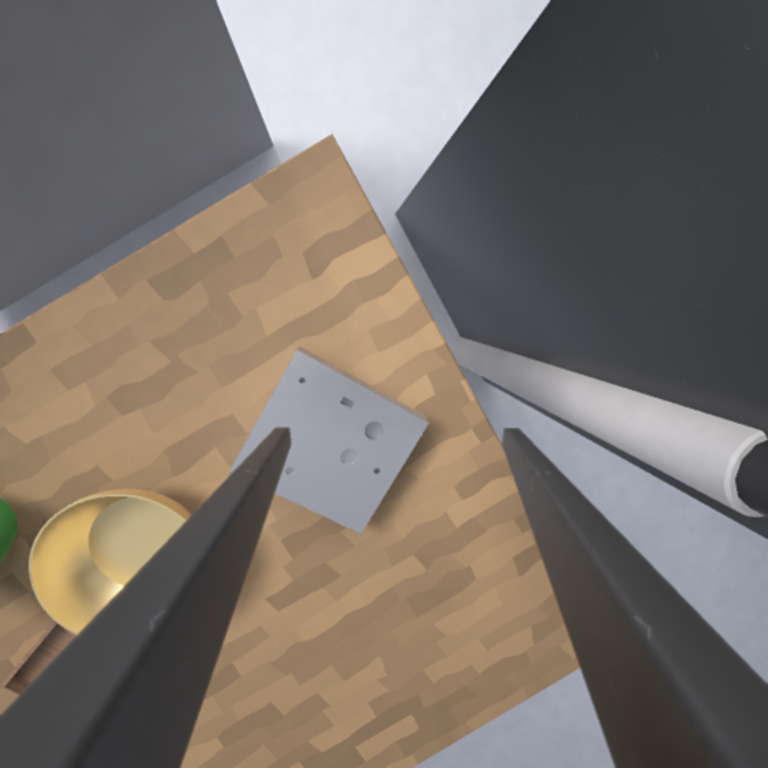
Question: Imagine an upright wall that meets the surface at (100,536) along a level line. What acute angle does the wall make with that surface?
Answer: 90 degrees

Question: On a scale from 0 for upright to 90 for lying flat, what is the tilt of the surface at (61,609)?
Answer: 12 degrees

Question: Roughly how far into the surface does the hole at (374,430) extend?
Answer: 10 mm

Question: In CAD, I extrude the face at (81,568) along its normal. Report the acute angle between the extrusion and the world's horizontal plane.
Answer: 38 degrees

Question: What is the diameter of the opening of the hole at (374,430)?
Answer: 16 mm

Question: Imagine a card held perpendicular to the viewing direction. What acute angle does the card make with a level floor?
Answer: 13 degrees

